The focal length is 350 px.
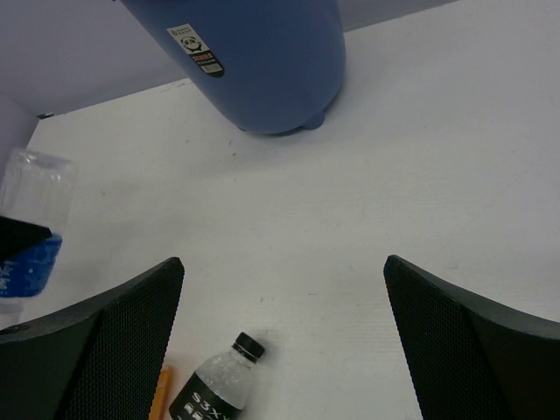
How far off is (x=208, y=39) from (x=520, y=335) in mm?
350

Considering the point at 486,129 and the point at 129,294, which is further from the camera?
the point at 486,129

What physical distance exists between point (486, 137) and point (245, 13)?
0.293 meters

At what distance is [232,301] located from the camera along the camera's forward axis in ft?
1.378

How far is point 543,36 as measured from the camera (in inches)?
16.48

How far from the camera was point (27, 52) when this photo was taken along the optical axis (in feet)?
2.221

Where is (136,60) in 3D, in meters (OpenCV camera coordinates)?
(-0.296, -0.306, 0.673)

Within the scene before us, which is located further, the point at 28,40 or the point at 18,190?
the point at 28,40

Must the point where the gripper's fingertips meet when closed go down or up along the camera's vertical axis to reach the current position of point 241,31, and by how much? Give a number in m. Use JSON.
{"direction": "up", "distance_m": 0.192}

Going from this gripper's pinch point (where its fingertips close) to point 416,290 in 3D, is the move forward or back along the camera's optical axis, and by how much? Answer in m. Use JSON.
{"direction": "back", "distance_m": 0.035}

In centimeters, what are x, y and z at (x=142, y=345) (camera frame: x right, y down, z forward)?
(-4.5, 4.0, 10.6)

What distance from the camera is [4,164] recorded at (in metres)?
0.776

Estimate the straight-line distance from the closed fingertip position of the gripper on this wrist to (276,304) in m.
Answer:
0.262

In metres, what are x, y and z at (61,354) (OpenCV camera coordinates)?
(-0.045, 0.028, 0.068)

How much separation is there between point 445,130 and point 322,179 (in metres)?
0.160

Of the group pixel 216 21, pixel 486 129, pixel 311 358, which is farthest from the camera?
pixel 486 129

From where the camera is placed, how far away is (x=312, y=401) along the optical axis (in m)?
0.339

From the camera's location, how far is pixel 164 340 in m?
0.125

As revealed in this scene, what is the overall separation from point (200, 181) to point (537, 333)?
50.3 cm

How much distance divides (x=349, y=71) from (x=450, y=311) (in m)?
0.487

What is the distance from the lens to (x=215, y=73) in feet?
1.230

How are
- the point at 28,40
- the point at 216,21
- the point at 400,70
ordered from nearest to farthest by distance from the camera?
the point at 216,21, the point at 400,70, the point at 28,40

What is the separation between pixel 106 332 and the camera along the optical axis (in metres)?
0.085

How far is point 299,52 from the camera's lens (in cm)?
36.5

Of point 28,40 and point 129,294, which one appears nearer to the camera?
point 129,294

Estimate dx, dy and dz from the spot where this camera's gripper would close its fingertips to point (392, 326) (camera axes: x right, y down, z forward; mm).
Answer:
(107, 93, 193)

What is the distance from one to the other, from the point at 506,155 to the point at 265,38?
0.285 meters
